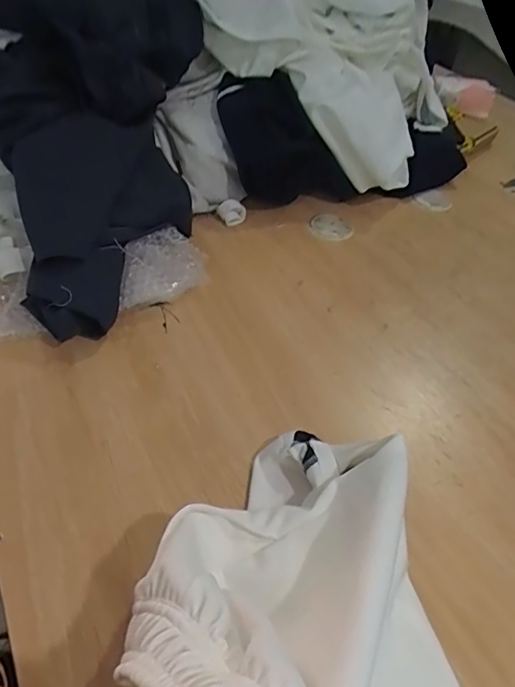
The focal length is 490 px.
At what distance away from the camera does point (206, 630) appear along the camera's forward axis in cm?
26.3

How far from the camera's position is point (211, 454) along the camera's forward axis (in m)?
0.456

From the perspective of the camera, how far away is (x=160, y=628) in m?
0.268

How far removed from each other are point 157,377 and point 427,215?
0.487m

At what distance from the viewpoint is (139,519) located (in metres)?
0.406

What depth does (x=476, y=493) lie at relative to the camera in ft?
1.462

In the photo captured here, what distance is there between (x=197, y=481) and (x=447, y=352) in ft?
1.051

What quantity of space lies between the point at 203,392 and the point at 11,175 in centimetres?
39.2

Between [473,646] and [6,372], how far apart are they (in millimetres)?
465

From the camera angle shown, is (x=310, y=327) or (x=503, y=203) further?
(x=503, y=203)

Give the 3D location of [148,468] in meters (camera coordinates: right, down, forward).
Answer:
(-0.096, 0.110, 0.439)

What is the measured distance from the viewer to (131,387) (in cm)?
49.3

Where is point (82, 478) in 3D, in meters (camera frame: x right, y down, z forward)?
(-0.151, 0.116, 0.430)

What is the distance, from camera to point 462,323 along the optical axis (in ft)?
1.966

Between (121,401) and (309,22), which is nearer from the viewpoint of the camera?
(121,401)

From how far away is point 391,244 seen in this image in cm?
68.9

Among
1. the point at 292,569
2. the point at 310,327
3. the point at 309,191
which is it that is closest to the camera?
the point at 292,569

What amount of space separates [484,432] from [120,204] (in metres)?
0.470

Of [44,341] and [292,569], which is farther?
[44,341]

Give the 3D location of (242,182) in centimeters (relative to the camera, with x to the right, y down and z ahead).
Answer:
(-2.1, -23.6, 71.2)

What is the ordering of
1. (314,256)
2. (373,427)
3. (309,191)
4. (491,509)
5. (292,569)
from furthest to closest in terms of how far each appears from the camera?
1. (309,191)
2. (314,256)
3. (373,427)
4. (491,509)
5. (292,569)

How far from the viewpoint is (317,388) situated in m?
0.514
